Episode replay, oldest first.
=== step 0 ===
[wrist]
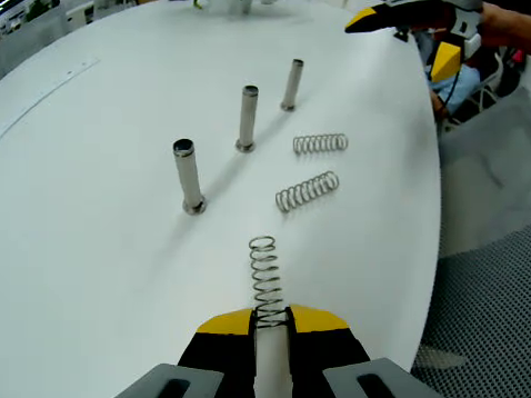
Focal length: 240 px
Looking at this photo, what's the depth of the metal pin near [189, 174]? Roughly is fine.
Around 5in
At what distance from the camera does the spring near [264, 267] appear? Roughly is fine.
Around 6in
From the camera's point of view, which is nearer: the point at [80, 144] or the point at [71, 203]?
The point at [71, 203]
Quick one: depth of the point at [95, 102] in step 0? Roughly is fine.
Around 9in
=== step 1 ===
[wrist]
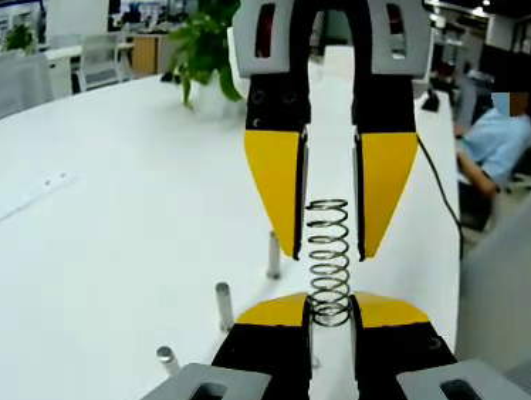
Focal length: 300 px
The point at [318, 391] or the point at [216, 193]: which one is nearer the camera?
The point at [318, 391]
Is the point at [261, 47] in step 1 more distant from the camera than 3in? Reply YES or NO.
YES
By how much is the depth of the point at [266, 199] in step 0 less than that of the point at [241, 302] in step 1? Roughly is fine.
4in
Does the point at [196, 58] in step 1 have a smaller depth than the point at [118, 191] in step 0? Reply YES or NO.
NO
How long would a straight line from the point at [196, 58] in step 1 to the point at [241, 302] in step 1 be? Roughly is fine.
Around 22in
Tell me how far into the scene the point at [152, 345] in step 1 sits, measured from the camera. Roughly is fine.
Around 9in
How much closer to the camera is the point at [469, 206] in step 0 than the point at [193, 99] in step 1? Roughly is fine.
23in
